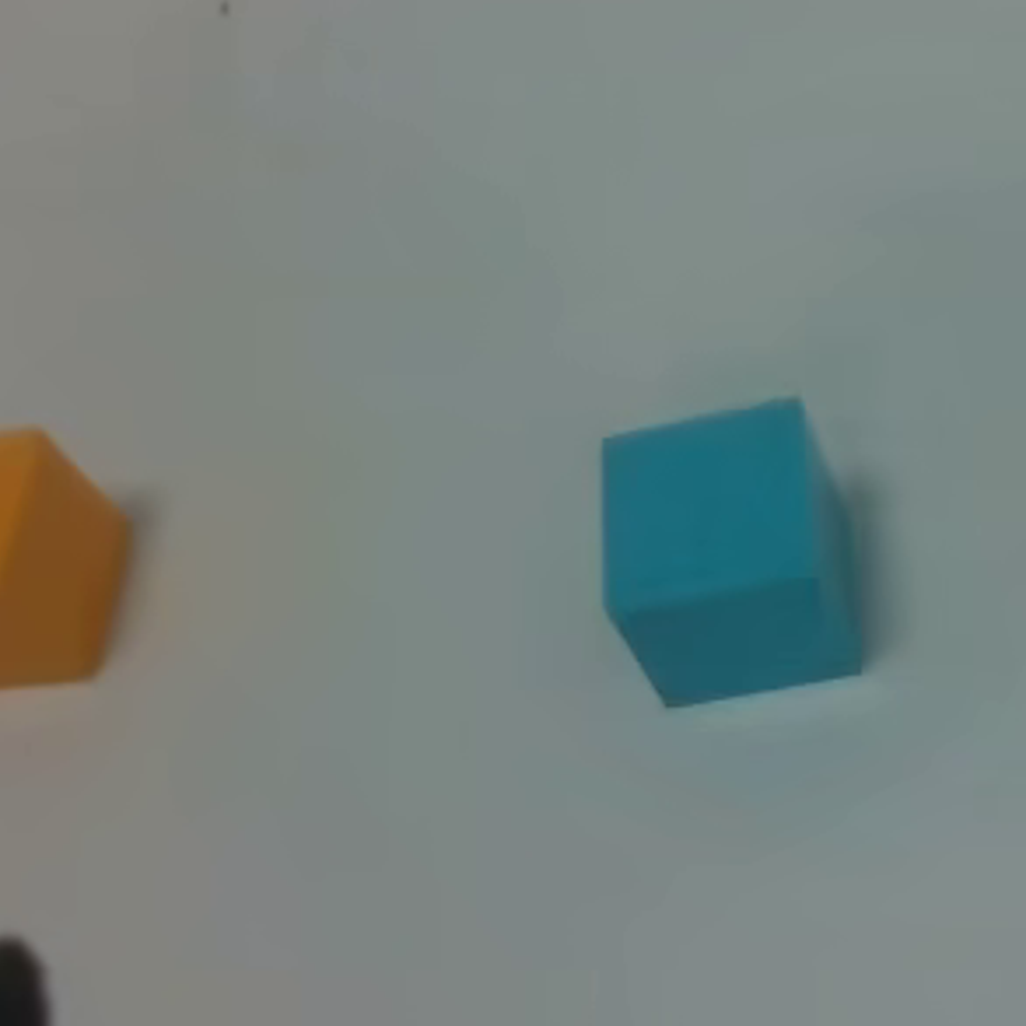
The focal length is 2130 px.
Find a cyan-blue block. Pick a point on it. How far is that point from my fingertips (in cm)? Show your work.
Where the fingertips would meet: at (800, 999), depth ≈ 12.0 cm
Cyan-blue block: at (730, 590), depth ≈ 36.3 cm
Forward = object depth − fingertip depth = 36.3 − 12.0 = 24.3 cm
Right of the fingertips ≈ -0.7 cm
Down from the fingertips ≈ -0.9 cm
Straight-line distance = √(forward² + right² + down²) = √(24.3² + (-0.7)² + (-0.9)²) = 24.3 cm
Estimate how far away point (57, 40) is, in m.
0.553
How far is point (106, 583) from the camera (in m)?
0.448
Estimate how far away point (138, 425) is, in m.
0.471
